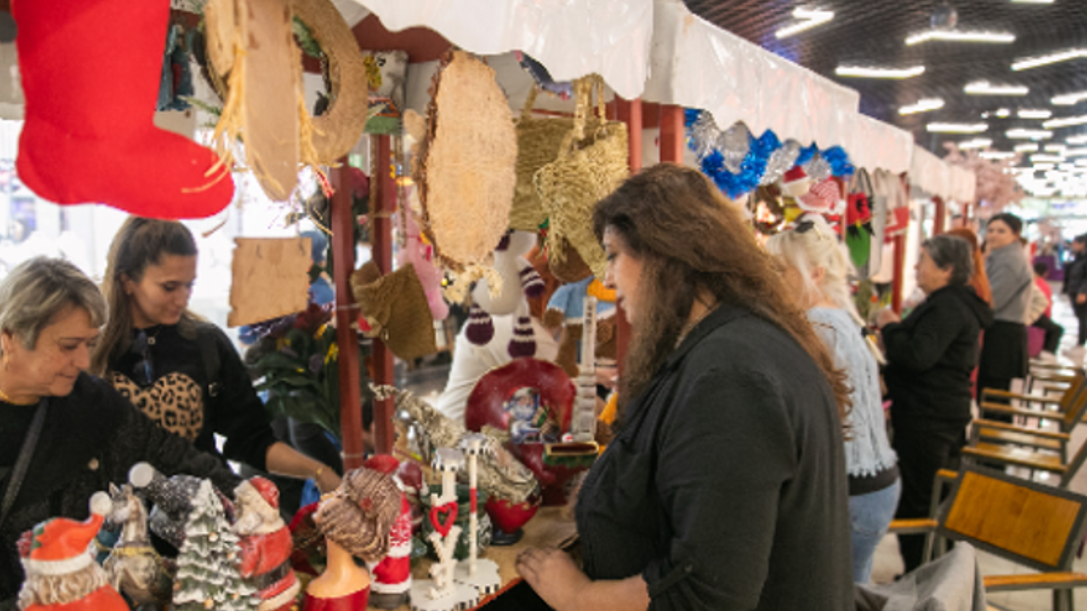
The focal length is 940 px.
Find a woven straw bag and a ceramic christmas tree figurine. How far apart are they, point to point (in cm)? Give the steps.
Woven straw bag: pixel (582, 182), depth ≈ 201.1 cm
Ceramic christmas tree figurine: pixel (209, 607), depth ≈ 123.3 cm
Offset in the image plane ≈ 94.1 cm
Depth offset = 201.1 − 123.3 = 77.8 cm
Straight-line distance = √(offset in the image plane² + depth offset²) = √(94.1² + 77.8²) = 122.1 cm
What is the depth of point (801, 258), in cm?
269.7
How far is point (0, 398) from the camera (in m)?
1.598
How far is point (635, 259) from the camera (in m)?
1.514
